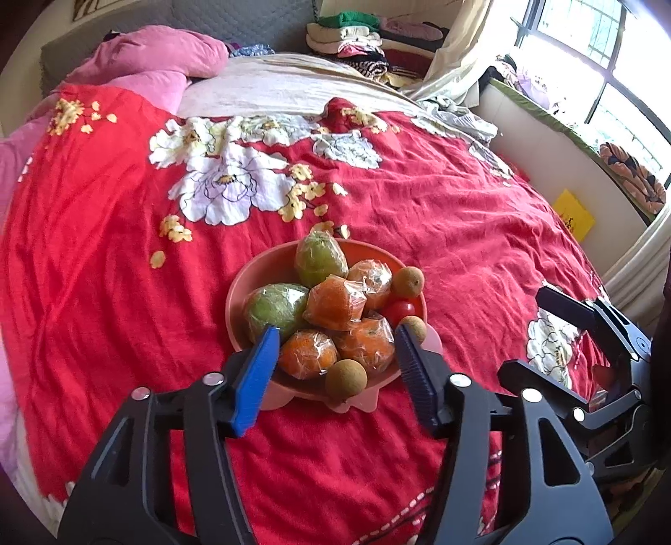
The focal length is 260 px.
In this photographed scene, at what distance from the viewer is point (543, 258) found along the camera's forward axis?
31.6 centimetres

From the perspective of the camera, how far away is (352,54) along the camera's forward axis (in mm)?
1136

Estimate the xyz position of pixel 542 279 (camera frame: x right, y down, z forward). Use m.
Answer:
(0.287, 0.016, 0.273)

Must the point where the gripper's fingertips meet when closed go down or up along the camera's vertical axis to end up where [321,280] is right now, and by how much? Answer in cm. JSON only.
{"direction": "up", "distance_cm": 2.5}

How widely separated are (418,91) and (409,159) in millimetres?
1319

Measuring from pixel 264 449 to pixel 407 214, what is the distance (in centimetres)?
26.4

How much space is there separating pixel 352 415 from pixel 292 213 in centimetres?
18.8

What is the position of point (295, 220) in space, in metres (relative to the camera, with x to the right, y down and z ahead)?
(-0.039, -0.047, 0.247)

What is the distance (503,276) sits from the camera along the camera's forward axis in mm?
251

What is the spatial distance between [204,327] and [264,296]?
53 millimetres

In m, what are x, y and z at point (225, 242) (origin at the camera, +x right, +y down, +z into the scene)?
(-0.098, -0.023, 0.216)

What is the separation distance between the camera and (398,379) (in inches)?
6.90

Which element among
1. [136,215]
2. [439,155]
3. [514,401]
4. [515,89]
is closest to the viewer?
[514,401]

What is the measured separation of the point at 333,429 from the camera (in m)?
0.15

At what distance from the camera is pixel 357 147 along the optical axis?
365mm

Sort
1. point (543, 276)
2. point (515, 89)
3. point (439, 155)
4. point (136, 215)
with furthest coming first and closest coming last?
point (515, 89)
point (439, 155)
point (543, 276)
point (136, 215)

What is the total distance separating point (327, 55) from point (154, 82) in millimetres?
1371

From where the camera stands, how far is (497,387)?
17.5cm

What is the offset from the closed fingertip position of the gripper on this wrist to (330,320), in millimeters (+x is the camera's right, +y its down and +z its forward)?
(-3, 0, 36)

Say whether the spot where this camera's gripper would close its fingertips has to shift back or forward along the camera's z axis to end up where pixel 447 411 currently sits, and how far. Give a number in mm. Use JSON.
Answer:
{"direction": "back", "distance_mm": 67}

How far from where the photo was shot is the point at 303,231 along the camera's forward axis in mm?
244

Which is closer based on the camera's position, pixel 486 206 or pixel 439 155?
pixel 486 206

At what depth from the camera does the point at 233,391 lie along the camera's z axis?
70mm

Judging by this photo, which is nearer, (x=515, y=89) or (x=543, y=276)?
(x=543, y=276)

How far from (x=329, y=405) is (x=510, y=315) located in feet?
0.64

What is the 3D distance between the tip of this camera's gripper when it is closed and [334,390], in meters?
0.05

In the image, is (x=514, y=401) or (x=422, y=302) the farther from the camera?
(x=422, y=302)
